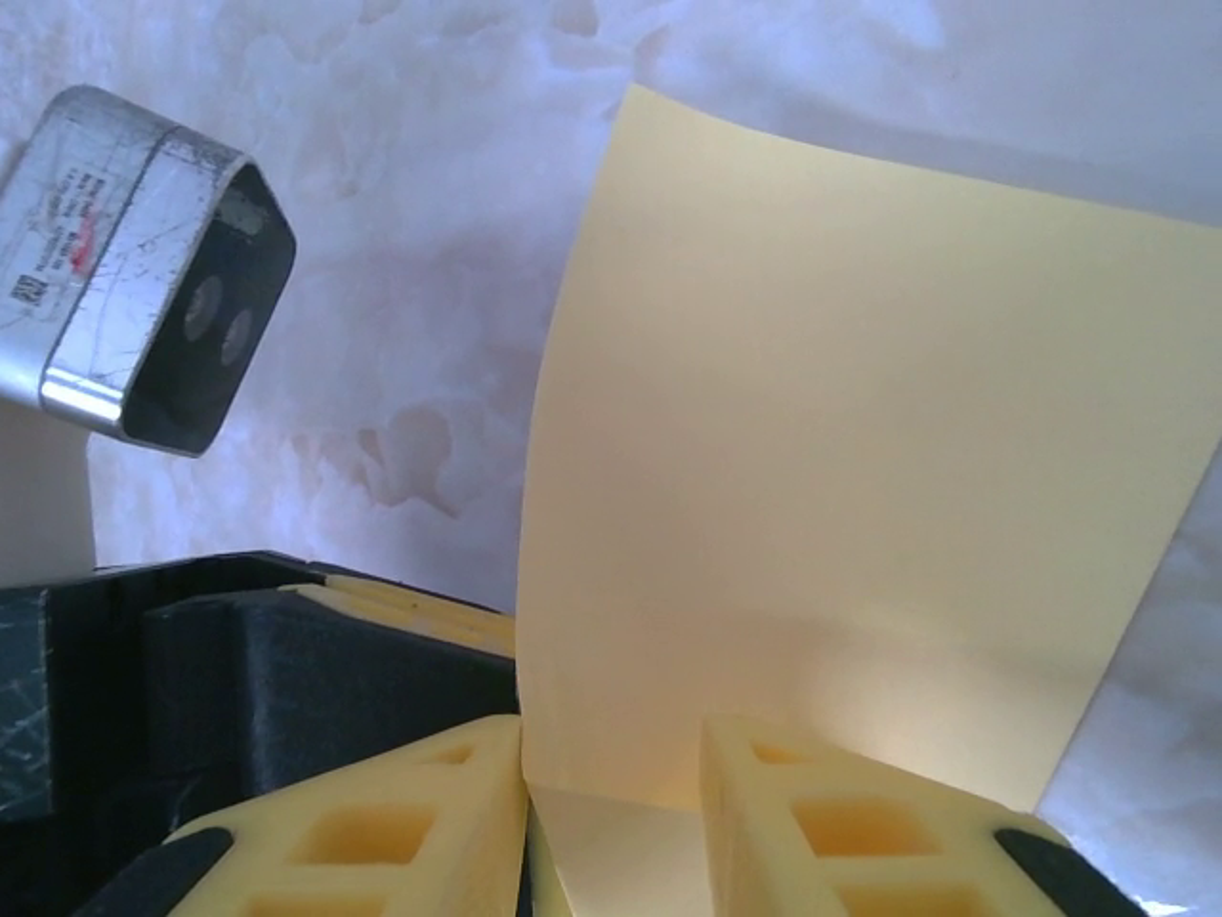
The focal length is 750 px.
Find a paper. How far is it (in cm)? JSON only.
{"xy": [875, 428], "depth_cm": 11.5}
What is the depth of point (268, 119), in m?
0.229
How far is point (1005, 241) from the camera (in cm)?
10.4
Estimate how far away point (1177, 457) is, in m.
0.094
